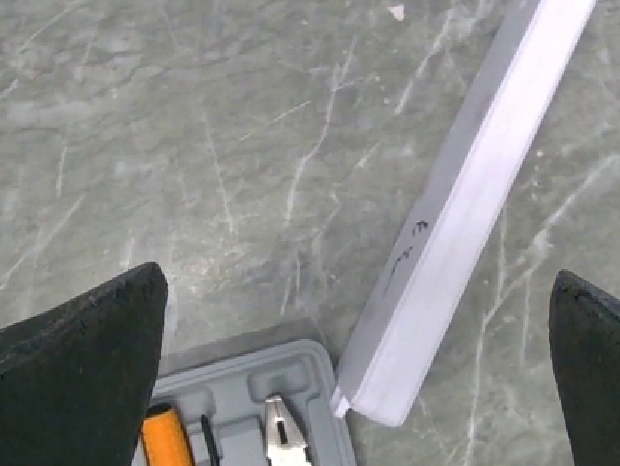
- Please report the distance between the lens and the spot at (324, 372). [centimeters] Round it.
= 39
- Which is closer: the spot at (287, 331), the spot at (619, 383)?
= spot at (619, 383)
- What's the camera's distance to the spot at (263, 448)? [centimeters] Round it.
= 39
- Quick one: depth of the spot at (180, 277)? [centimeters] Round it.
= 41
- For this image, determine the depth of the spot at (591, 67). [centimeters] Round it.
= 43
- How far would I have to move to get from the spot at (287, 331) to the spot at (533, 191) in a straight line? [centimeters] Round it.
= 19
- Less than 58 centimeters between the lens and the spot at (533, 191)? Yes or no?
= yes
